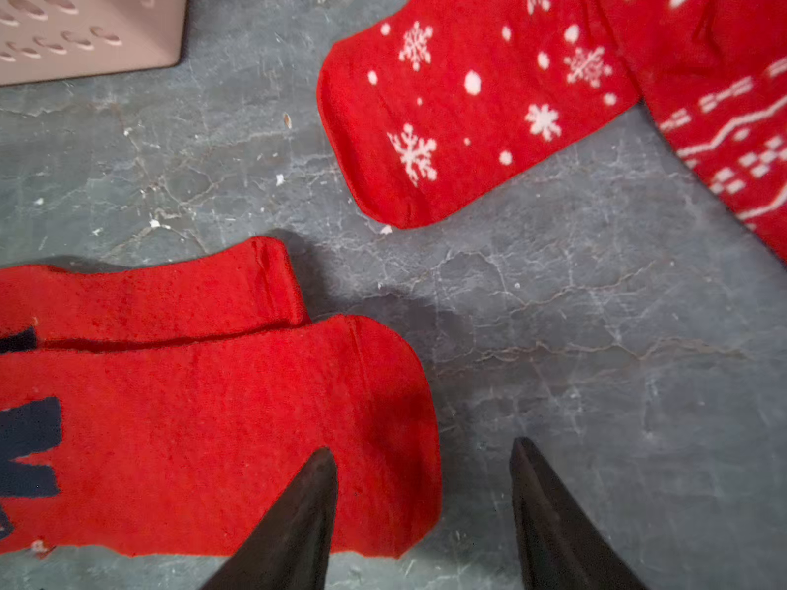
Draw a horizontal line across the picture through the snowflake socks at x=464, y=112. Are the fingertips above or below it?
below
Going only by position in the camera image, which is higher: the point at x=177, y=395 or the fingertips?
the point at x=177, y=395
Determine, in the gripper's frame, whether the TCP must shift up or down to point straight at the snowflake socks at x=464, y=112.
up
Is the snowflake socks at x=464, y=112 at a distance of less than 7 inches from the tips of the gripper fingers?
yep
